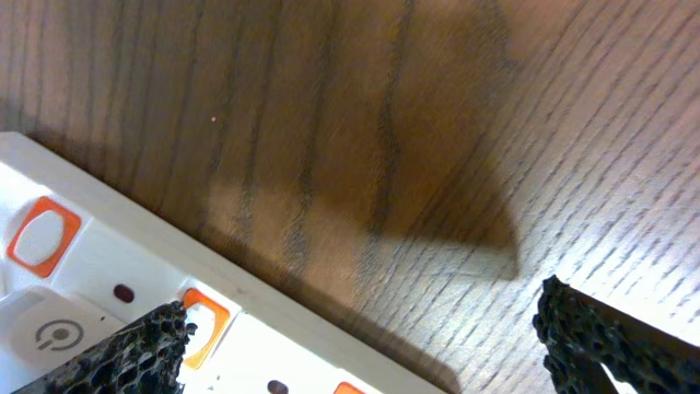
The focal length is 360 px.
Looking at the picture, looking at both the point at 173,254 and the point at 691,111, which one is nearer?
the point at 691,111

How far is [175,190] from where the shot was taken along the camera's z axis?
4.74 inches

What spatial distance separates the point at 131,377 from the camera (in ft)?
0.248

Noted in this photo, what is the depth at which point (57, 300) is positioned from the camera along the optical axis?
0.307ft

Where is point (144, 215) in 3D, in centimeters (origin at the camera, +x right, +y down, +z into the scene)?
(-6.9, 0.7, 12.0)

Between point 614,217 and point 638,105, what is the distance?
0.030 meters

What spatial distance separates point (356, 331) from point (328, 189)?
5.1 cm

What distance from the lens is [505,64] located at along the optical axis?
9.2 cm

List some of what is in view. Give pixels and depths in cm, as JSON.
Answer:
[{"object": "socket", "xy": [100, 296], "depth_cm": 10.6}]

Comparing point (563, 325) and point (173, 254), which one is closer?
point (563, 325)

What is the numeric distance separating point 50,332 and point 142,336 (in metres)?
0.030

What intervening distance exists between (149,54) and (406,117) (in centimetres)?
8.2

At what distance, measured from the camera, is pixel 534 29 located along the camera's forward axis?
8.9 centimetres

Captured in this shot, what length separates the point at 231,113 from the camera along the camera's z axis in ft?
0.360

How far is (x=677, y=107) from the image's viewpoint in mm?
88

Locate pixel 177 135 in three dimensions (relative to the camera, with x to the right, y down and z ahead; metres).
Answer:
(-0.055, -0.020, 0.115)

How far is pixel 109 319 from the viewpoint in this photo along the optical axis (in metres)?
0.098
